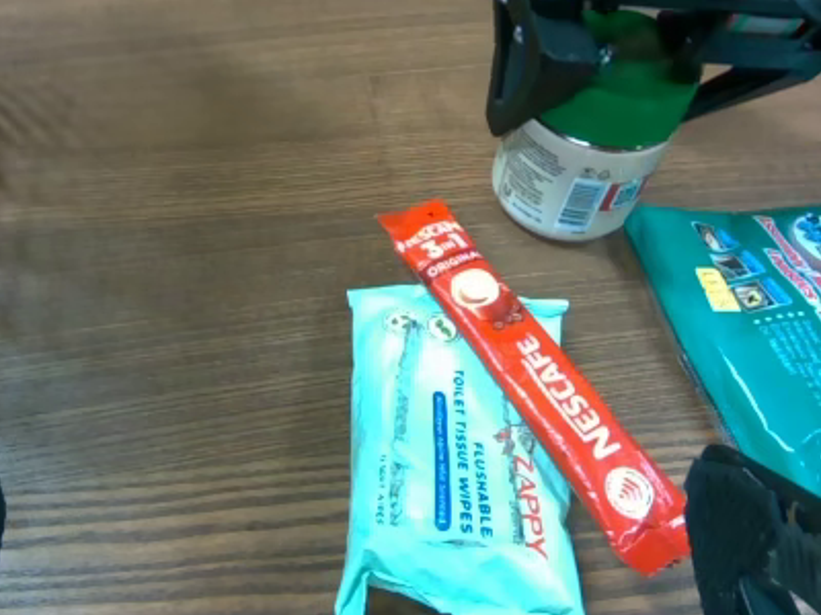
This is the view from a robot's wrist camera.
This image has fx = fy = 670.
the red stick packet at pixel (629, 495) lateral offset from jaws:
Right: 8.5 cm
the red stick packet at pixel (629, 495) forward distance from tips along the approach axis:
7.6 cm
fingertip-to-mint wipes packet at pixel (460, 544) distance:
11.1 cm
